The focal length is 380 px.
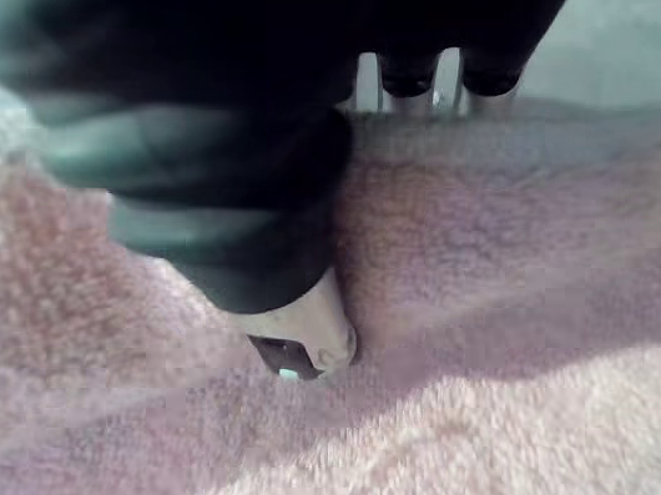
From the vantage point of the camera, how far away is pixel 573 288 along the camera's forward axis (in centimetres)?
10.2

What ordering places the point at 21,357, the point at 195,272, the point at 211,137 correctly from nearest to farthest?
the point at 211,137 < the point at 195,272 < the point at 21,357

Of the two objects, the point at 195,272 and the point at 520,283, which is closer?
the point at 195,272

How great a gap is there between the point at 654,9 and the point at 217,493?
237mm

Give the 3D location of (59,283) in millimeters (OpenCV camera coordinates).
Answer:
(-63, 8, 88)

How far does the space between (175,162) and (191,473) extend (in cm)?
7.7

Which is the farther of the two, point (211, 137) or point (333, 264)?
point (333, 264)

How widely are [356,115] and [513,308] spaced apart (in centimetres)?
6.5

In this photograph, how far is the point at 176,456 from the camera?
0.088 m

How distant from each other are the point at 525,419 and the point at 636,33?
165mm

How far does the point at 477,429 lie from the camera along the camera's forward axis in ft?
0.308

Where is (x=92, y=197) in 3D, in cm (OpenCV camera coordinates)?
(-5.6, -1.2, 9.0)

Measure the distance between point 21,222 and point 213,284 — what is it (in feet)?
0.180

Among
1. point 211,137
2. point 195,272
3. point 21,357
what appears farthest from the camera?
point 21,357

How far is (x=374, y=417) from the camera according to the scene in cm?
9.5

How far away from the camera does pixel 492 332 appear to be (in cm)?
9.9

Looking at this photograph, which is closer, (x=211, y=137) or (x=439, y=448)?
(x=211, y=137)

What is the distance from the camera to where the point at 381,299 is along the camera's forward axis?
94 millimetres

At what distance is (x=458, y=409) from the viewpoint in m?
0.095

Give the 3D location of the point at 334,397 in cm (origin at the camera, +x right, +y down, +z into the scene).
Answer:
(0.1, 3.9, 9.7)

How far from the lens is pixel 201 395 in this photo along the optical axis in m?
0.092

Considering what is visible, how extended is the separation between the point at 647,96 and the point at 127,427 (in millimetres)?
213

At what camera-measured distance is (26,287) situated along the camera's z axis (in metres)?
0.087
